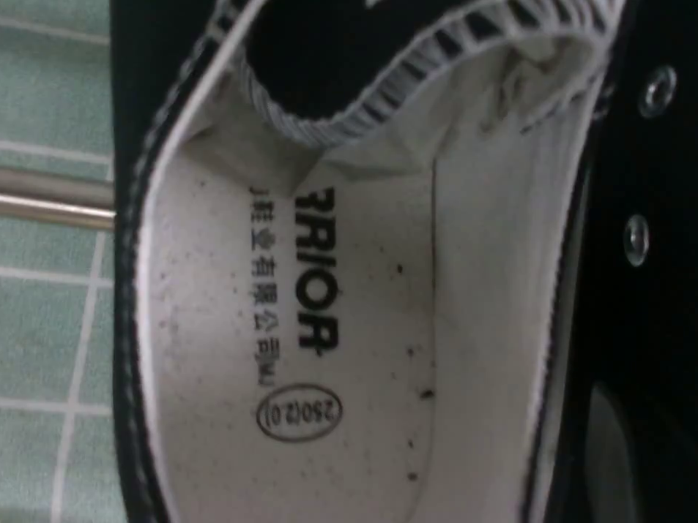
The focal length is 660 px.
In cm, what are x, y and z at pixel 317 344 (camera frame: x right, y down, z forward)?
(-0.6, 1.7, 13.7)

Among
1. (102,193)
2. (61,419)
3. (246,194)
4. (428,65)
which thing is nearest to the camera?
(428,65)

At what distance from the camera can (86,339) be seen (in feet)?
0.709

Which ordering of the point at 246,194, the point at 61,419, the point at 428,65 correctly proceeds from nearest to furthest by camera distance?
the point at 428,65, the point at 246,194, the point at 61,419

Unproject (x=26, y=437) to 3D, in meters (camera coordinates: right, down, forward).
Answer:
(-0.099, 0.054, 0.209)

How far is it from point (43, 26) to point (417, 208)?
158mm

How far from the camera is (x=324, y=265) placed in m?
0.138

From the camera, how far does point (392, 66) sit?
0.289 feet

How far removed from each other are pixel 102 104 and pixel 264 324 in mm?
129

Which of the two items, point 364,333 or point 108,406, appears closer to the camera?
point 364,333

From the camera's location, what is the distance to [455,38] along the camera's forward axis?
0.082 metres

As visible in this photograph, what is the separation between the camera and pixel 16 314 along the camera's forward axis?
214 millimetres

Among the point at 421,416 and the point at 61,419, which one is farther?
the point at 61,419

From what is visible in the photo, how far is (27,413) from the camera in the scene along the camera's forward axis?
0.210 metres

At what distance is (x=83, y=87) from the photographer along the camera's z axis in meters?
0.226

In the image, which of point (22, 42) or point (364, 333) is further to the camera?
point (22, 42)

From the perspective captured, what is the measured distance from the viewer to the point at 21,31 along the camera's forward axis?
225 millimetres

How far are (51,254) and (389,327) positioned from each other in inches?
5.14

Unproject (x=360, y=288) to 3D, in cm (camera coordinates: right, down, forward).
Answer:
(0.2, 0.6, 13.9)

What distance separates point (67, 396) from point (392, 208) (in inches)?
5.22

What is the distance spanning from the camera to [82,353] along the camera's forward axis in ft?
0.707

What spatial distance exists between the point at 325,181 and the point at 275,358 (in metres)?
0.038
